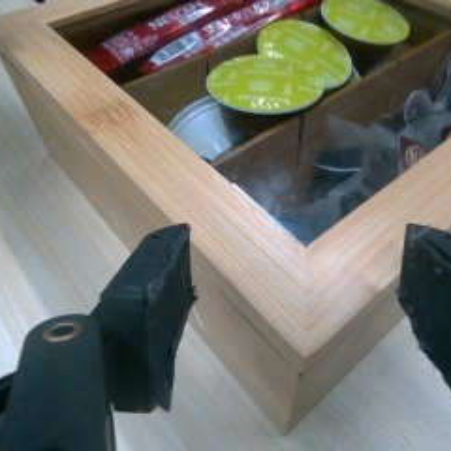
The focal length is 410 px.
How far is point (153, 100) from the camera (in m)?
0.200
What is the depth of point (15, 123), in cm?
29.0
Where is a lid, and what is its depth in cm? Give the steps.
Pixel: (295, 40)
Edges: (265, 27), (350, 72)
Size in pixels = √((350 − 265)² + (72 − 27)²) = 96 px
Actual size ≈ 5.2 cm
Distance from the camera = focal length × actual size ÷ size in pixels = 410 × 5.2 ÷ 96 = 22.2 cm
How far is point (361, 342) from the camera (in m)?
0.155
